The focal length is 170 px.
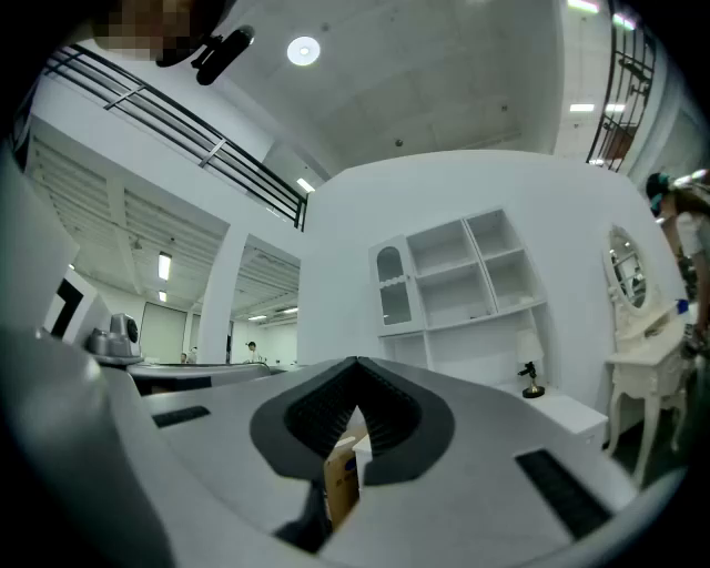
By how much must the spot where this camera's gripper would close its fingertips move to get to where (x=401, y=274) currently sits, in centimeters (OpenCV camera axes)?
(28.4, -8.8, 92.0)

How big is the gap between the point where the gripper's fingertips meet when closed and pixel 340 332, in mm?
1443

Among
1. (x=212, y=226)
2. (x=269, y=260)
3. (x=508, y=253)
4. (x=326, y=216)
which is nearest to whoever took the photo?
(x=508, y=253)

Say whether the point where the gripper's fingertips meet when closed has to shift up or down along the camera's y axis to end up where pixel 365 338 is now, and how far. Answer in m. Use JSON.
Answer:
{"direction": "down", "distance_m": 0.427}

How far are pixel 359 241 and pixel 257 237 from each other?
115.3 cm

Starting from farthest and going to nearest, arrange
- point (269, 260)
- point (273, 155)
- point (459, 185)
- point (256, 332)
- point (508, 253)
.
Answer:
point (256, 332) > point (273, 155) > point (269, 260) > point (459, 185) > point (508, 253)

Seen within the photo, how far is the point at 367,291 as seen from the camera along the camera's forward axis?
4.759ft

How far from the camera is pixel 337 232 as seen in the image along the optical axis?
1943 millimetres

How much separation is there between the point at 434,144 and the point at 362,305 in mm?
4093

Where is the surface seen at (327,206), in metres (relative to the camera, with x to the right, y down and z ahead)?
(-0.416, -1.052, 2.274)

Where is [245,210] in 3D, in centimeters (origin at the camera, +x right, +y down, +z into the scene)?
(-126.2, -79.5, 162.0)

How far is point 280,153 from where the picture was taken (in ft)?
9.84

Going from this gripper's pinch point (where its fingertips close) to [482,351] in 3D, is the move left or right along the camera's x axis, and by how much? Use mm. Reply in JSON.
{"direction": "right", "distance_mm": 770}

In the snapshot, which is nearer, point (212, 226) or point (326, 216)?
point (212, 226)

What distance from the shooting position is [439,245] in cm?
117.4

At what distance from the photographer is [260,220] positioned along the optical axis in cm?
176.1

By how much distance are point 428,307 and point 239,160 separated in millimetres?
3067

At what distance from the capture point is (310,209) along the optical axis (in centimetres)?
256.8

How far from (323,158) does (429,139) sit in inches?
96.93

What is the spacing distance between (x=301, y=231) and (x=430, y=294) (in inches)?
82.87

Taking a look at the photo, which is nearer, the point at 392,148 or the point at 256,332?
the point at 392,148

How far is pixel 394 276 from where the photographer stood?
1048 mm

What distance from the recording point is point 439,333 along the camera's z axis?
101.3 centimetres

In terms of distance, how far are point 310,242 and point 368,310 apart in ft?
4.41

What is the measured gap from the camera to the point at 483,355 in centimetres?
82.5

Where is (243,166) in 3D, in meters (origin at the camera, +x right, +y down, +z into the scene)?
(-1.712, -1.712, 1.960)

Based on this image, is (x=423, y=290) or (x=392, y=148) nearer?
(x=423, y=290)
